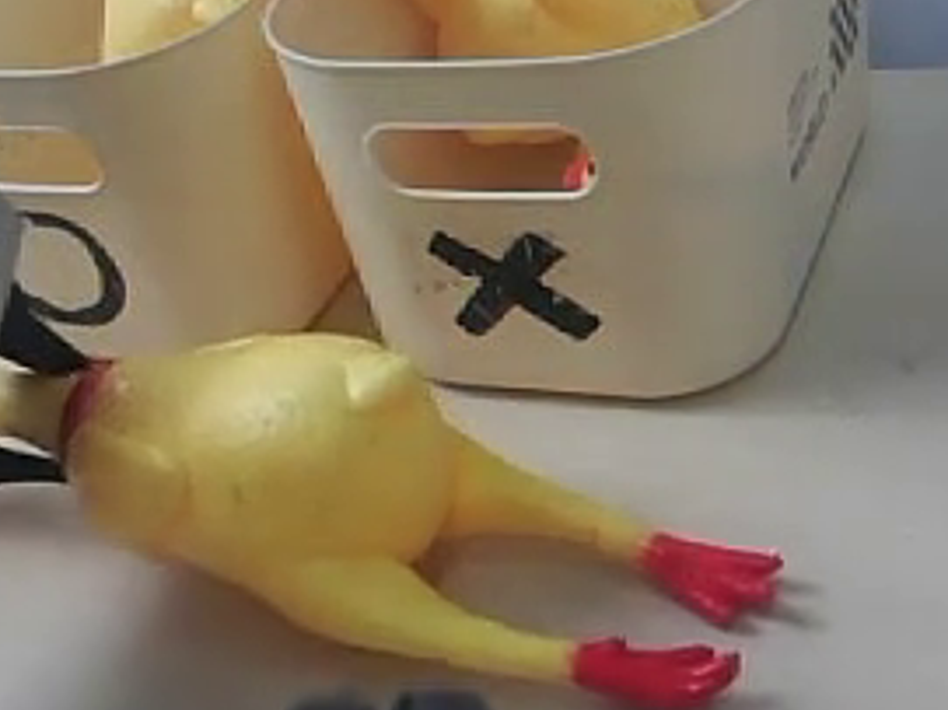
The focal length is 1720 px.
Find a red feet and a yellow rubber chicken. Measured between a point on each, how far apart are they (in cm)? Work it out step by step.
Red feet: pixel (722, 582), depth ≈ 50.6 cm
Yellow rubber chicken: pixel (295, 466), depth ≈ 50.7 cm
Offset across the image ≈ 13.0 cm
Depth offset = 50.7 - 50.6 = 0.1 cm
Distance = √(offset across the image² + depth offset²) = √(13.0² + 0.1²) = 13.0 cm
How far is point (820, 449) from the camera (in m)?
0.567
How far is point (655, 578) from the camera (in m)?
0.523
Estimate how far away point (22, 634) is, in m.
0.590
